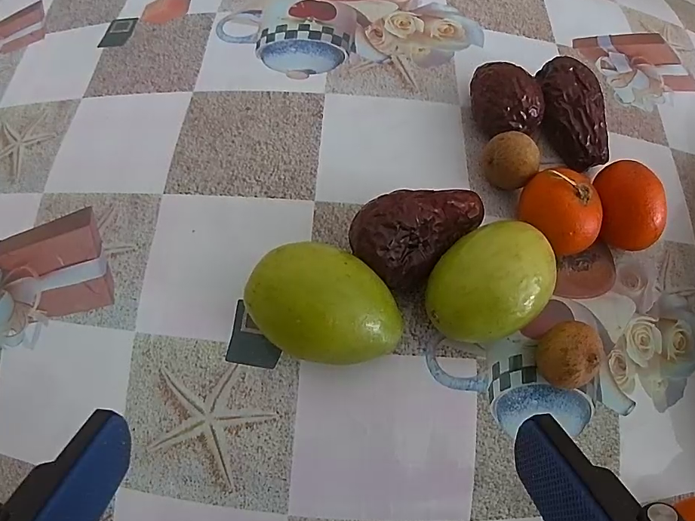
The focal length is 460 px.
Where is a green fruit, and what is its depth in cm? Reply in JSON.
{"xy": [321, 306], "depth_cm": 14.0}
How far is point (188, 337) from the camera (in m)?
0.169
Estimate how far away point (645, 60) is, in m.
0.217
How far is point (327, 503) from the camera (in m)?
0.149
